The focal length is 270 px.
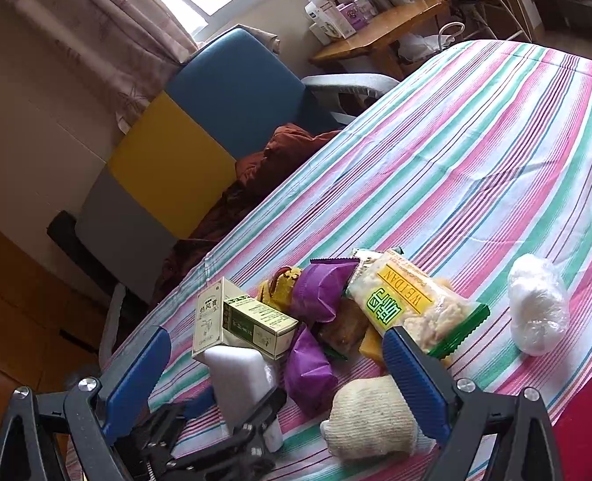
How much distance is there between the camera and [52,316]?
0.962 metres

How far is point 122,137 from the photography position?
3.272 feet

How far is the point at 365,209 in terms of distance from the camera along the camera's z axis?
12.37 inches

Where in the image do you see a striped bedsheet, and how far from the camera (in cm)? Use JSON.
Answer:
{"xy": [480, 162], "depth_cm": 23.7}

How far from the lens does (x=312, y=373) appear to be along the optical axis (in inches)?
7.43

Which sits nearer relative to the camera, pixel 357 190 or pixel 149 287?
pixel 357 190

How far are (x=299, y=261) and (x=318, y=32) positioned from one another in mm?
1199

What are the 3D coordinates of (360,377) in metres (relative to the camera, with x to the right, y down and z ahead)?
(0.054, 0.110, 0.195)

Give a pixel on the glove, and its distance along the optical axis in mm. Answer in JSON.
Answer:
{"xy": [370, 417], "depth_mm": 133}

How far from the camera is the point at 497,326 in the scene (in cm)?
14.8

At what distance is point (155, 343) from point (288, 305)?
0.166 meters

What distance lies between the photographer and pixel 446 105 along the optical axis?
0.321 meters

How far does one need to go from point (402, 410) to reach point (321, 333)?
0.364ft

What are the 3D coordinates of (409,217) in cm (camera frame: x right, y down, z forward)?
(11.9, -2.5, 26.5)

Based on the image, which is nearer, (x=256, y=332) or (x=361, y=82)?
(x=256, y=332)

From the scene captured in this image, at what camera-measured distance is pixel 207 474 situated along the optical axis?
113 mm

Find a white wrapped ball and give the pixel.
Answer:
[539, 307]

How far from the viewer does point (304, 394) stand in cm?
18.9

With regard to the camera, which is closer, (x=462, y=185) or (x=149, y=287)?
(x=462, y=185)

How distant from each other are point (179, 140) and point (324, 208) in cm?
74.6
